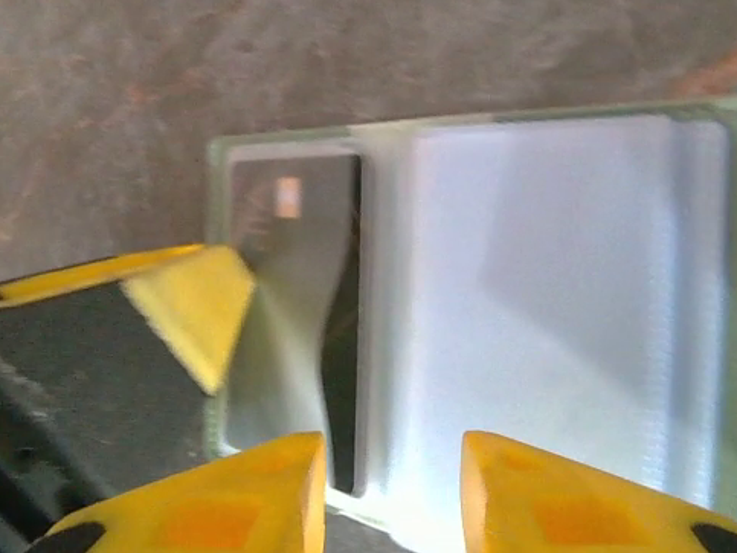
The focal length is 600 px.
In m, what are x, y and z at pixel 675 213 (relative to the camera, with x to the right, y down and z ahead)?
(0.052, -0.011, 0.098)

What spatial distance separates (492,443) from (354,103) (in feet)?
0.32

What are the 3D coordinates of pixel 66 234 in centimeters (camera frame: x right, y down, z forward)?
(-13.6, -1.9, 27.2)

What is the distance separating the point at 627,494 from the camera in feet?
0.23

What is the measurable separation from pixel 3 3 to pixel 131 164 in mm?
142

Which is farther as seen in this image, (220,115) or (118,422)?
(220,115)

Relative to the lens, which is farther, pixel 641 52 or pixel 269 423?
pixel 269 423

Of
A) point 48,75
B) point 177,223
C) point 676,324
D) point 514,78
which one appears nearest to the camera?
point 676,324

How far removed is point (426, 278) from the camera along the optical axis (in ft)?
0.44

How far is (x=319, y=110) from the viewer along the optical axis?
0.16 meters

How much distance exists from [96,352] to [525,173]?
10.1cm

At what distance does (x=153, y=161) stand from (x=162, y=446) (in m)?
0.11

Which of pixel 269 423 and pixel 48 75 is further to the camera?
pixel 48 75

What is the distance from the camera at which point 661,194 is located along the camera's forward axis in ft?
0.33

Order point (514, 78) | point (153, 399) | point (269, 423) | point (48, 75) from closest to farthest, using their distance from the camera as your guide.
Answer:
1. point (514, 78)
2. point (153, 399)
3. point (269, 423)
4. point (48, 75)

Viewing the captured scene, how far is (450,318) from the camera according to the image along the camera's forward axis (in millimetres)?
131

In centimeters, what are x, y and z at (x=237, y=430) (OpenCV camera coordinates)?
(-4.0, 4.6, 18.6)

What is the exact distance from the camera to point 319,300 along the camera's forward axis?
0.16 m

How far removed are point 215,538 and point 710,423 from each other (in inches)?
3.20

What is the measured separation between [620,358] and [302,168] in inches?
3.54

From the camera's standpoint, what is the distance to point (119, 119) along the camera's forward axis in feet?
0.76

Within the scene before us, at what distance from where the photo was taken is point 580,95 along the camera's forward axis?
115mm

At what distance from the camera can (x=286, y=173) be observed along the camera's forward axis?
0.525 ft
